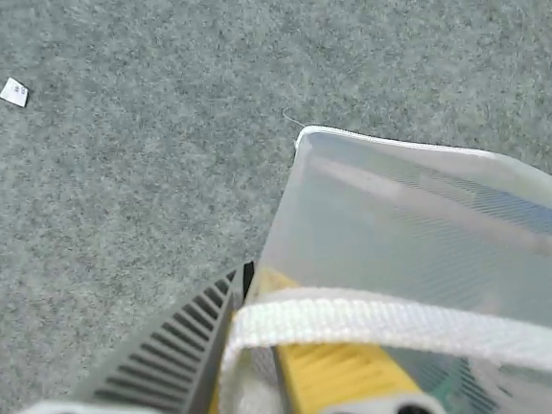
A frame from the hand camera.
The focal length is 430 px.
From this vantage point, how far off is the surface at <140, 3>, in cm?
Roughly 24.9cm from the viewpoint.

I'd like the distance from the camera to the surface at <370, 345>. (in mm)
Depth: 69mm.

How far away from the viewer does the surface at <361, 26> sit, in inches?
Estimated at 10.4in.

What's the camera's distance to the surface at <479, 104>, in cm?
That's 28.0cm.

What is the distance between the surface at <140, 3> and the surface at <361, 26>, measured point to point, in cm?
13.0cm

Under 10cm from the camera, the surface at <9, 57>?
no

